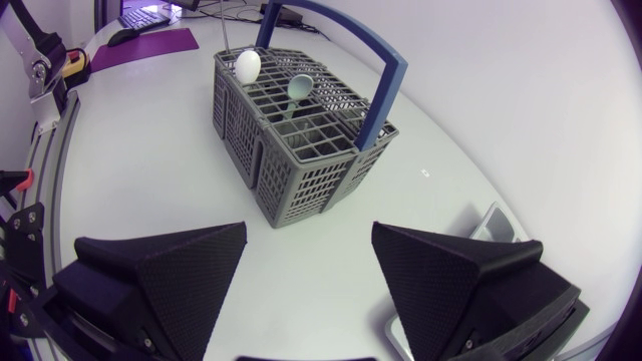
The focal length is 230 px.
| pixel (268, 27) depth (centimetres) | 26.4 |
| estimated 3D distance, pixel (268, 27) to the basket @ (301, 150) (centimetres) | 20.1 |
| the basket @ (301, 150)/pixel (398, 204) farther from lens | pixel (398, 204) |
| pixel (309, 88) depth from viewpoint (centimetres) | 22.4 |
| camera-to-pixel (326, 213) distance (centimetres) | 29.5 |
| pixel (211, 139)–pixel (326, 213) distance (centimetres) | 20.0 |
